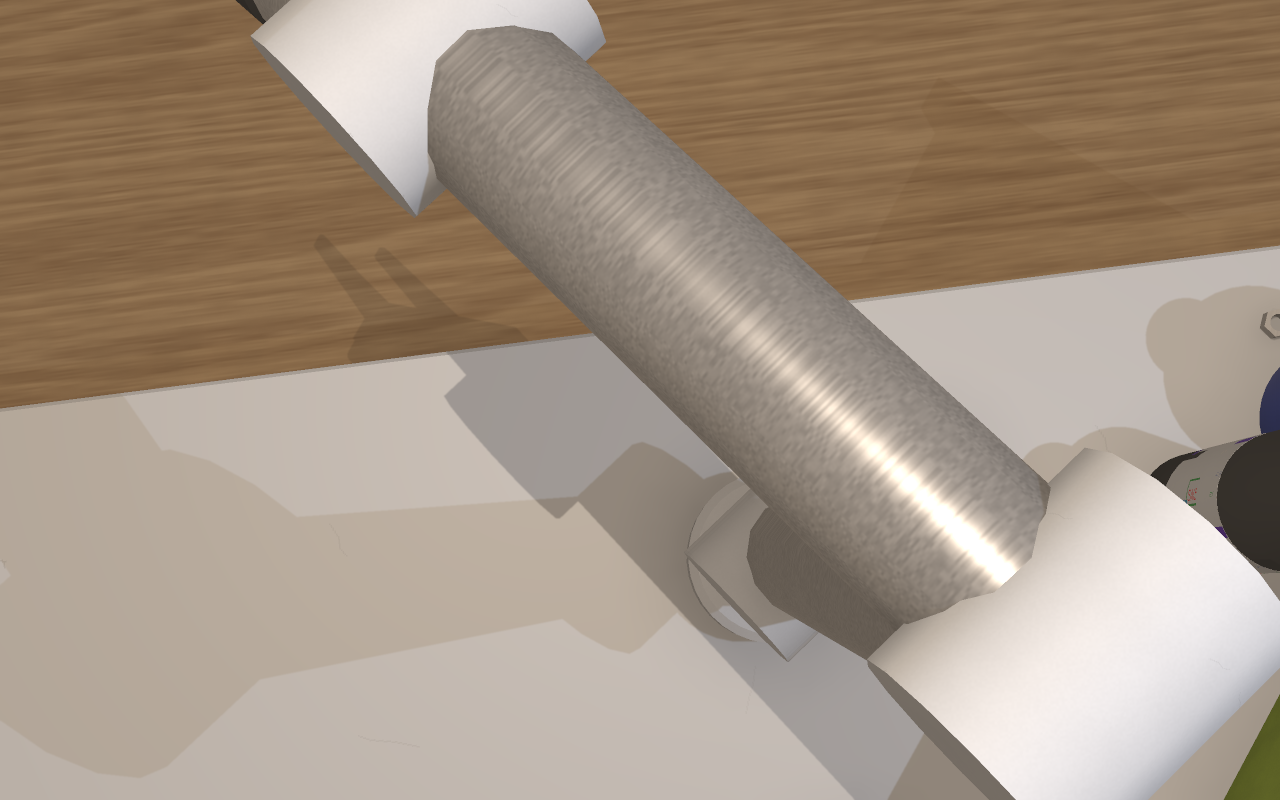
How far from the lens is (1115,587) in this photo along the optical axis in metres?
0.34

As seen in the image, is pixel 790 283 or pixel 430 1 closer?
pixel 790 283

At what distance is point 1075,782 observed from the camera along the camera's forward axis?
0.34 meters

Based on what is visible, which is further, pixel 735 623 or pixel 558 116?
pixel 735 623

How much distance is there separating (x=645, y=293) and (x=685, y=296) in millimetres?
10

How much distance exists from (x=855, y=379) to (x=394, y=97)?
13.2 cm

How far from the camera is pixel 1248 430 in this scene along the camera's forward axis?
2.761 feet

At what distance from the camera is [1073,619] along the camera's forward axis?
1.120ft

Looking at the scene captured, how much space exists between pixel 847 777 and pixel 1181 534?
0.50 meters

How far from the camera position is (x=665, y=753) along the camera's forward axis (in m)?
0.82

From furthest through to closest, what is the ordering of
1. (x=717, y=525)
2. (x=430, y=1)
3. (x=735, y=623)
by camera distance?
(x=735, y=623) → (x=717, y=525) → (x=430, y=1)

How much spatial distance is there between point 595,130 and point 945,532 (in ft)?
0.41

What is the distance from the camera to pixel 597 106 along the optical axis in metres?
0.41

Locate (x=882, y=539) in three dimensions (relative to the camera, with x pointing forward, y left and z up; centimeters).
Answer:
(36.4, -5.2, -3.0)

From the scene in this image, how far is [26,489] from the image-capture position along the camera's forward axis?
0.84 m

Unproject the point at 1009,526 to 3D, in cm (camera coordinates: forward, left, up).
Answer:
(35.7, -7.7, -2.6)

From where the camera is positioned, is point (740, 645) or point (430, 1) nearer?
point (430, 1)

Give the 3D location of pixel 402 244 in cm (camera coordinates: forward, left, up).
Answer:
(161.9, 22.5, 14.8)

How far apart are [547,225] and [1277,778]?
533 millimetres

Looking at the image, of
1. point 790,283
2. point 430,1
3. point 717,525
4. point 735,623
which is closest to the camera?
point 790,283

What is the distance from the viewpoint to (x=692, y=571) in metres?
0.80

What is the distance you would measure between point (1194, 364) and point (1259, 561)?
0.16 m

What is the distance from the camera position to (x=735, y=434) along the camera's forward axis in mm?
382
